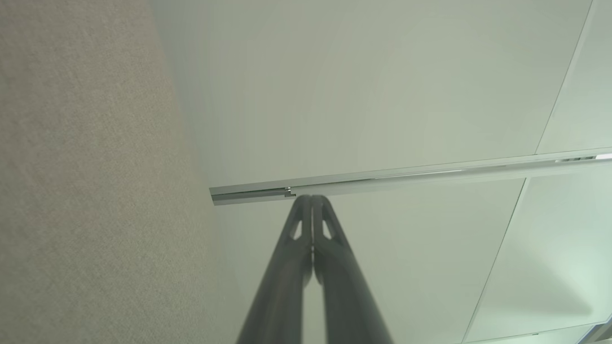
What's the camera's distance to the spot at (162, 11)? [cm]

approximately 58.5 centimetres

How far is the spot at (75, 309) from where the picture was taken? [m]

approximately 0.170 metres

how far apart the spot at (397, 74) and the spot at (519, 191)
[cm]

approximately 58.6 centimetres

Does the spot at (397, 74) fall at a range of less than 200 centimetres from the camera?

yes

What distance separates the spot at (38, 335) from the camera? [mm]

approximately 144 millimetres

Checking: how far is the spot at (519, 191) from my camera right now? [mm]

approximately 854 millimetres

